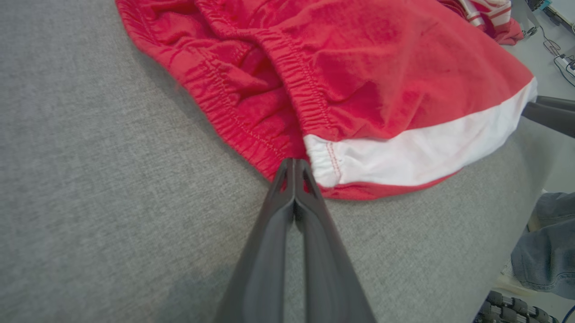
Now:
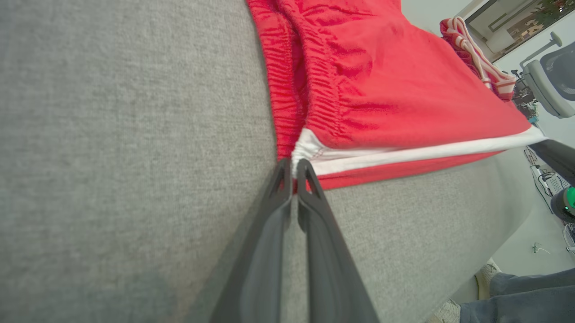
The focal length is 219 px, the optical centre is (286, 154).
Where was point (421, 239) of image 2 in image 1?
[422, 295]
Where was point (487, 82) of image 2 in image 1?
[475, 18]
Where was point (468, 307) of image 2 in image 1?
[518, 246]
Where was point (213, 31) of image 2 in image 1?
[68, 188]
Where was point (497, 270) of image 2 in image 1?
[543, 192]
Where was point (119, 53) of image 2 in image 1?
out of view
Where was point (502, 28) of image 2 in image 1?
out of view
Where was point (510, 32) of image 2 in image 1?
out of view
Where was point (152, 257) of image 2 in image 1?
out of view
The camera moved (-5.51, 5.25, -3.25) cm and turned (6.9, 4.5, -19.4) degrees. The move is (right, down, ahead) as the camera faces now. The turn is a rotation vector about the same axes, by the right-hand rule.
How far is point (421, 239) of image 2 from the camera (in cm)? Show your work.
Same point in image 1: (422, 295)
Lens distortion: too large to triangulate
Depth ≈ 14.0 cm
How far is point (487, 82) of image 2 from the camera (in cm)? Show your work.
Same point in image 1: (475, 18)
Lens distortion: too large to triangulate
Depth ≈ 29.3 cm
